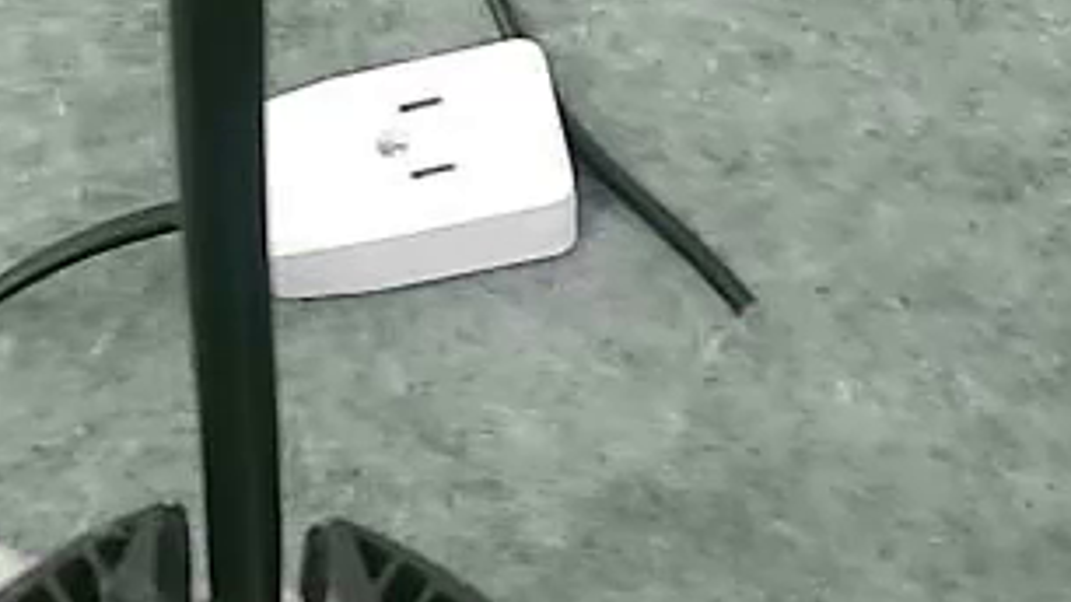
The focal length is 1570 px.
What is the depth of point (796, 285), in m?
0.245
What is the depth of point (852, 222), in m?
0.249
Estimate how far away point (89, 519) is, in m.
0.238
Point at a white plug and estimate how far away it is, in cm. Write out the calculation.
Position in the image: (414, 173)
Edge pixels: (390, 68), (434, 277)
Size in the image = sqrt((434 - 390)^2 + (277 - 68)^2) = 214 px
Actual size: about 3.3 cm
Distance = focal length * actual size / size in the image = 1570 * 3.3 / 214 = 24.2 cm
